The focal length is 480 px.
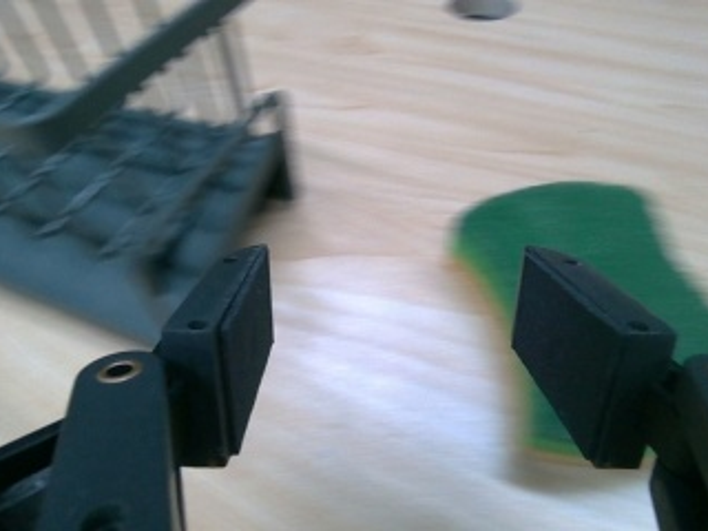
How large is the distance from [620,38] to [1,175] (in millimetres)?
365

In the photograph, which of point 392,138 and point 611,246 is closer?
point 611,246

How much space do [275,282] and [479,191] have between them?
0.347 feet

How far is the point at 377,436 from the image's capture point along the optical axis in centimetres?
16.1

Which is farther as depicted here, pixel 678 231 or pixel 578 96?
pixel 578 96

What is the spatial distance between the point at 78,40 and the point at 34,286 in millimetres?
249

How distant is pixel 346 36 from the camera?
33.2 cm

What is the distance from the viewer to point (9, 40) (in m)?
0.355

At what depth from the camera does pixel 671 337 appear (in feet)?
0.231

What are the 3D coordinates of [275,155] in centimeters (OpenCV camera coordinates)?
(-3.3, -4.7, 20.5)

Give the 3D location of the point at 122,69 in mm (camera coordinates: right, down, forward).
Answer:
(-56, -48, 117)

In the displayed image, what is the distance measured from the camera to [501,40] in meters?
0.318

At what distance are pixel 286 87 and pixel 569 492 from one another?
25.6 cm

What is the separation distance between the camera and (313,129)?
0.267m

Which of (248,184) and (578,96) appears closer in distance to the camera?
(248,184)

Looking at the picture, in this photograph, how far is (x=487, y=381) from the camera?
171 millimetres

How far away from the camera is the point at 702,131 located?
250 millimetres
